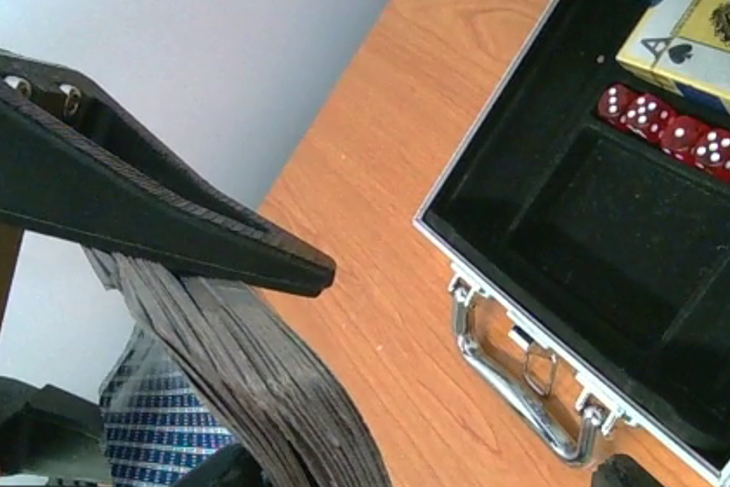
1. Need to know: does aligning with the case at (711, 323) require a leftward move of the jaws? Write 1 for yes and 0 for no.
0
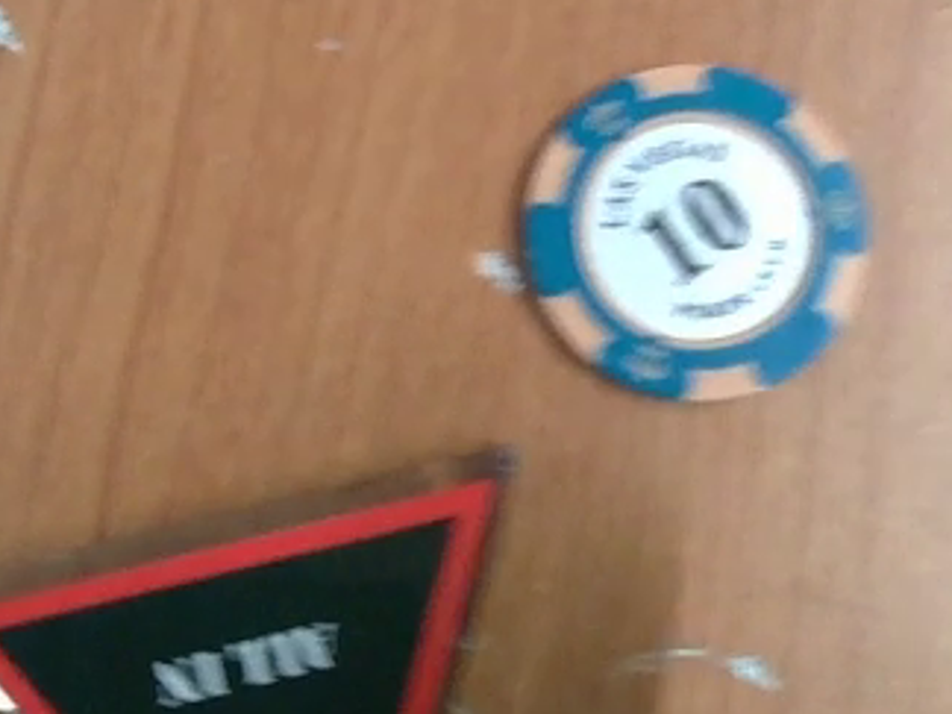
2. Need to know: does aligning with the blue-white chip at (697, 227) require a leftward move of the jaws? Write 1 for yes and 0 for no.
0
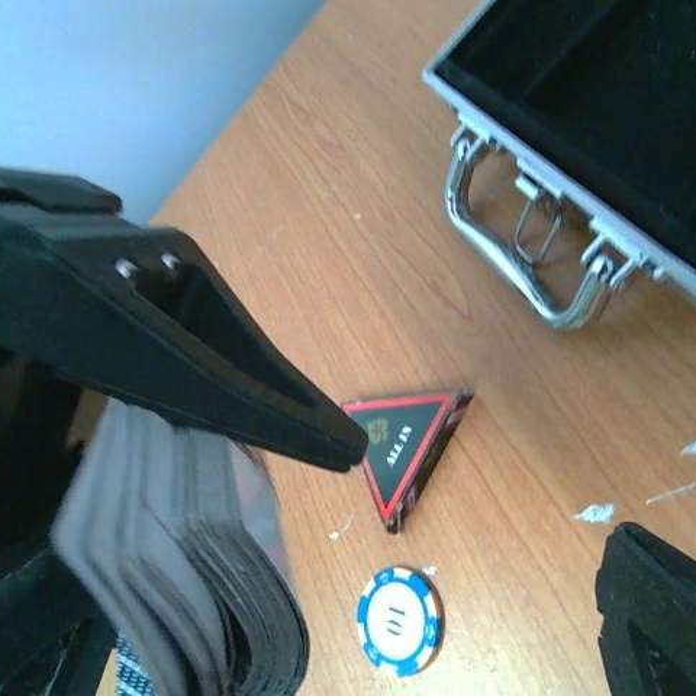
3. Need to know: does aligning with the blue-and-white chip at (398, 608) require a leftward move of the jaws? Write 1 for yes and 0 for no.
0
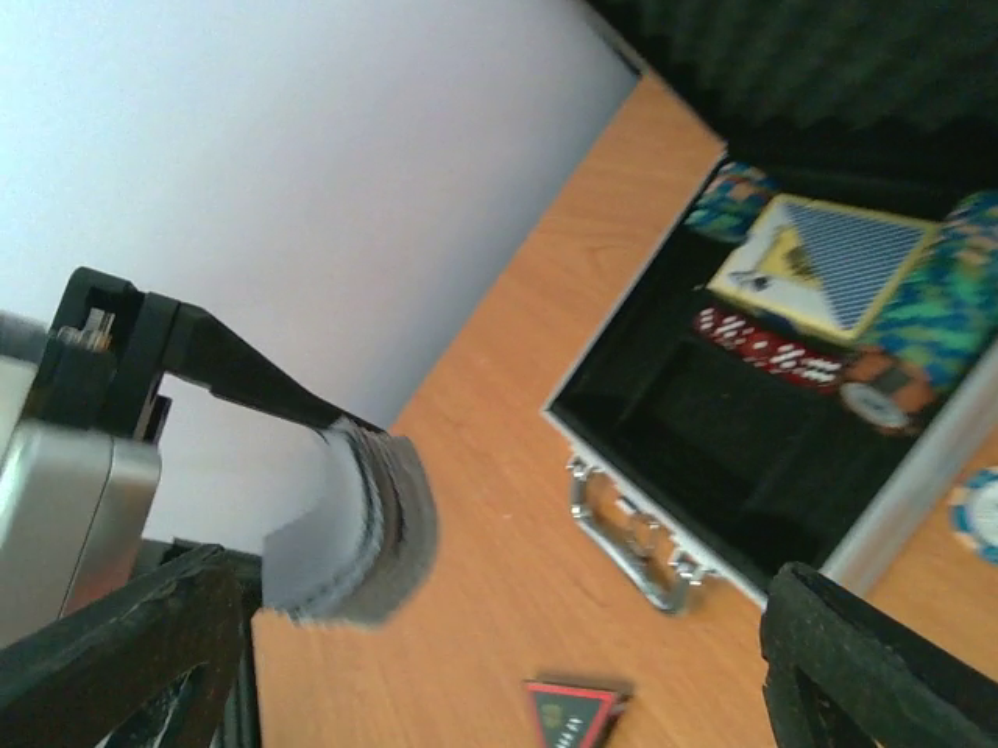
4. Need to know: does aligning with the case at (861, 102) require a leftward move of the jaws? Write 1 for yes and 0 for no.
0
